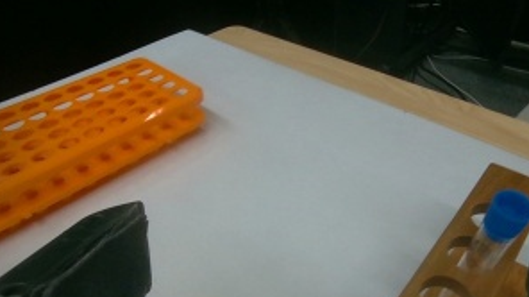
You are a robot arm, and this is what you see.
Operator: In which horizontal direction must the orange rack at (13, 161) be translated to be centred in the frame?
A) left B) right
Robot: B)
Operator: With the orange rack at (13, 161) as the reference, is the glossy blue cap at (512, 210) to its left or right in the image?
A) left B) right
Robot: B)
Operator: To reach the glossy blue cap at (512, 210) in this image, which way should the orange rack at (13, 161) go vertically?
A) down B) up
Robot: A)
